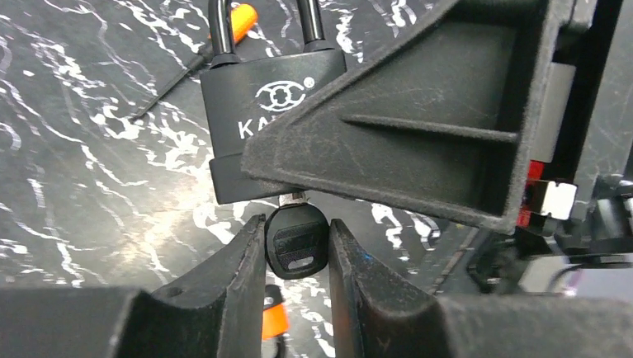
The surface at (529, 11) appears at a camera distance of 9.5 cm.
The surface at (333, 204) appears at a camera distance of 39.9 cm.
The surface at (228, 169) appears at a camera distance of 12.6 cm.
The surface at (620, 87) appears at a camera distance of 8.7 cm.
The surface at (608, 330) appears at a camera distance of 3.2 cm.
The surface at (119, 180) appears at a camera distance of 32.3 cm.
